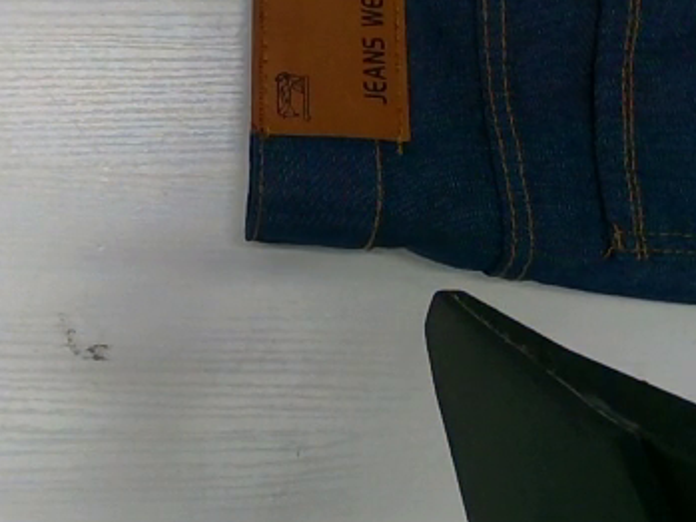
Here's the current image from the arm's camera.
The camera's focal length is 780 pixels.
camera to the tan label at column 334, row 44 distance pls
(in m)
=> 0.262 m
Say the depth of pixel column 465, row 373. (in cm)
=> 13.4 cm
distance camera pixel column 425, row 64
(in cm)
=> 27.6 cm
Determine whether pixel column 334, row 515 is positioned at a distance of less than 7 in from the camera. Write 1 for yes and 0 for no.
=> 0
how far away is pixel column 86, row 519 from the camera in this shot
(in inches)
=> 10.9 in
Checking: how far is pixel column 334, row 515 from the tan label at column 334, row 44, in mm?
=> 171 mm
